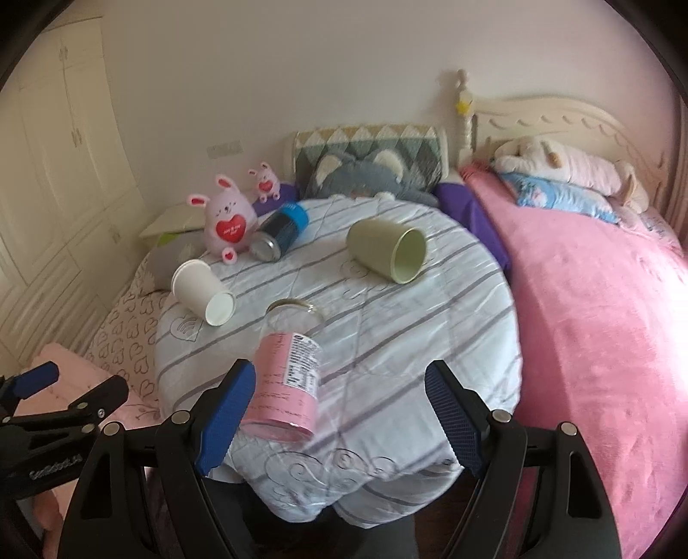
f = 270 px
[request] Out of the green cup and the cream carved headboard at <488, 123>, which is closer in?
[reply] The green cup is closer.
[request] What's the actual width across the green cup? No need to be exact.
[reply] Something like 3 inches.
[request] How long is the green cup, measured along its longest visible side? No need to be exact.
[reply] 5 inches, roughly.
